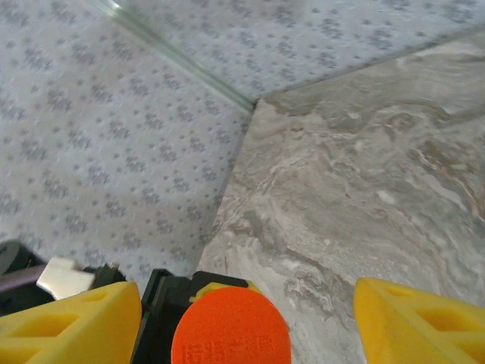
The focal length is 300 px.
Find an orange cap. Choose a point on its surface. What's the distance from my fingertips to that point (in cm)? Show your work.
Where the fingertips would meet: pixel (246, 294), depth ~ 9.3 cm
Orange cap: pixel (231, 326), depth ~ 12.0 cm
Ahead = object depth - fingertip depth = 12.0 - 9.3 = 2.7 cm
Right of the fingertips ~ -0.6 cm
Down from the fingertips ~ 2.3 cm
Distance = sqrt(ahead**2 + right**2 + down**2) = sqrt(2.7**2 + (-0.6)**2 + 2.3**2) = 3.6 cm
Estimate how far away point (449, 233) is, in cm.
35.0
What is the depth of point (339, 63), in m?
0.601
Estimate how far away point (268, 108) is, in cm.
77.9
